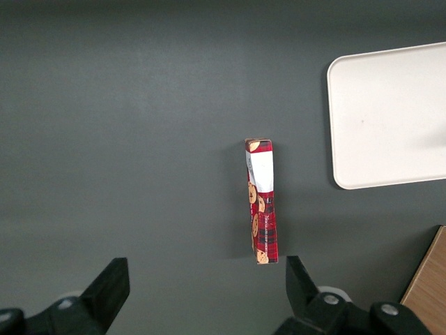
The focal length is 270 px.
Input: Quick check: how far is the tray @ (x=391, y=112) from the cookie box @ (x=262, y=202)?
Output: 12.7 inches
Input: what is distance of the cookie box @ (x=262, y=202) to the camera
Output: 19.5 inches
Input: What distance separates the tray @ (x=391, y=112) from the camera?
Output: 21.3 inches
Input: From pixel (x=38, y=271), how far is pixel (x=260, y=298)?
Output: 20.5 inches
